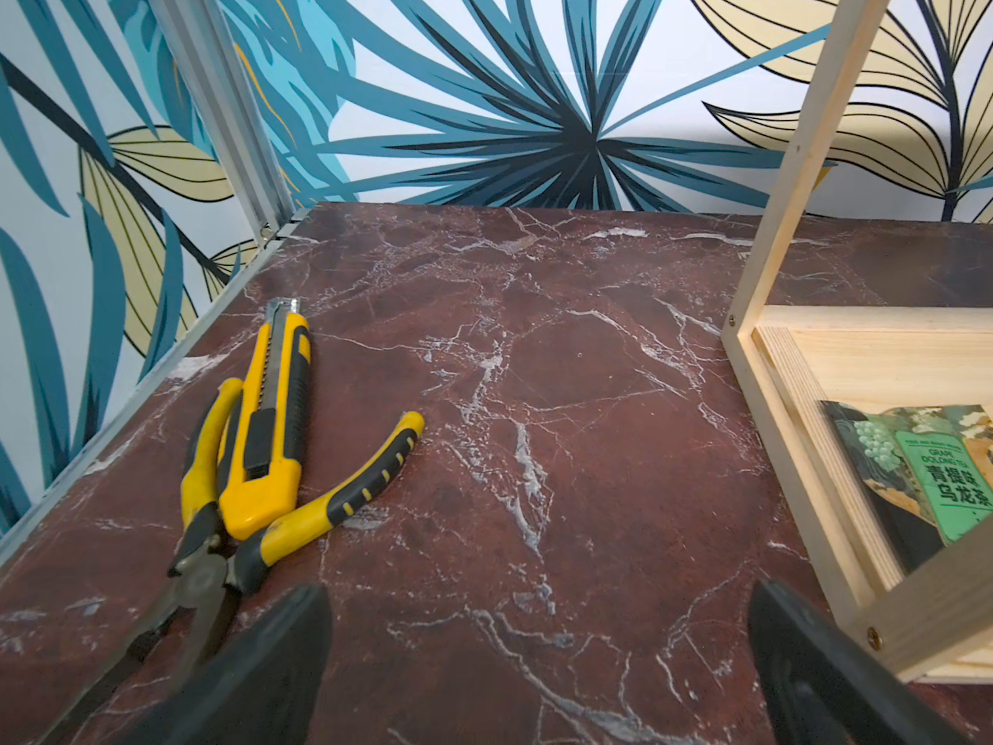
Question: how far forward must the claw go to be level with the yellow-handled pliers at 213,579
No need to be exact.
Answer: 5 centimeters

Question: How far ahead, along the approach direction, is the yellow utility knife at 265,434 from the gripper fingers? No need to be exact.
Answer: 11 centimeters

Question: Quick one: lateral offset from the jaws to the yellow-handled pliers at 213,579? No need to be exact.
Answer: left by 13 centimeters

Question: For alignment with the yellow utility knife at 265,434, what lateral step should the arm take? No need to be exact.
Answer: left by 13 centimeters

